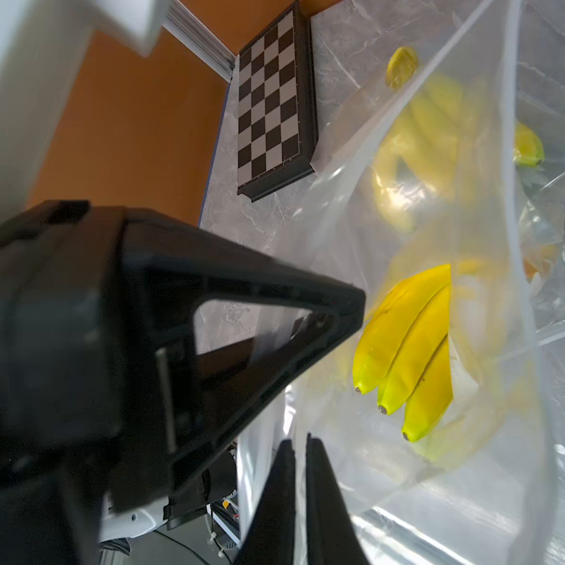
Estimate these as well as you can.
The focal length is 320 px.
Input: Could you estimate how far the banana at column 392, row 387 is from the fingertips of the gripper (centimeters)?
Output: 19.1 centimetres
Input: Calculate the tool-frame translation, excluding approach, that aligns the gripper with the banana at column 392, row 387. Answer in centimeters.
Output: 7.6 centimetres to the right, then 10.9 centimetres down
